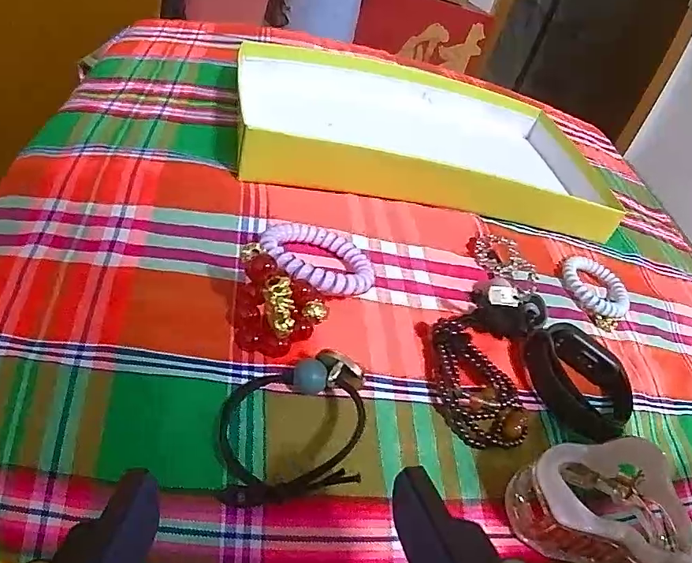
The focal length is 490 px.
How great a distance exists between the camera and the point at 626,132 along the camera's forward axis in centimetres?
117.0

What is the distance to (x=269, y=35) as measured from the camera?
0.45 meters

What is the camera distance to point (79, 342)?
164mm

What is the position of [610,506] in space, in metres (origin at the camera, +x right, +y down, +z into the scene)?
(0.127, 0.097, 0.184)

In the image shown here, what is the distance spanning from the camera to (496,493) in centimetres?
17.3

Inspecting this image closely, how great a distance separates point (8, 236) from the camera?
0.19 metres

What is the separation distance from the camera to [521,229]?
0.32 meters

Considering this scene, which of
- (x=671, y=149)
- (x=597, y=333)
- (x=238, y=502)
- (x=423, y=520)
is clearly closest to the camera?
(x=423, y=520)

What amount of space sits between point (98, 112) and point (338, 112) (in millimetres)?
171

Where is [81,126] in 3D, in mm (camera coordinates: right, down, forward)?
(-161, -103, 261)

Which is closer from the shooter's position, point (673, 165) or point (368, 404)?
point (368, 404)

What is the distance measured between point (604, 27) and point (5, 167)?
222.7 cm

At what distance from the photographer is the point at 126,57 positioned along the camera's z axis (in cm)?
35.1

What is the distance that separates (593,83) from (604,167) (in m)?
1.90

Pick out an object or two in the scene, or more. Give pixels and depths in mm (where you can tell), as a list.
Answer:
- lilac coil bracelet (318, 265)
- dark bead bracelet (474, 400)
- yellow tray (363, 161): 262 mm
- black wristband (580, 378)
- plaid cloth (94, 351): 164 mm
- black hair tie (288, 430)

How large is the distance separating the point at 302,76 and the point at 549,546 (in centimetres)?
35.4

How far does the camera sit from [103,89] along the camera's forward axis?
30.3 cm

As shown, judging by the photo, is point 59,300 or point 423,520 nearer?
point 423,520
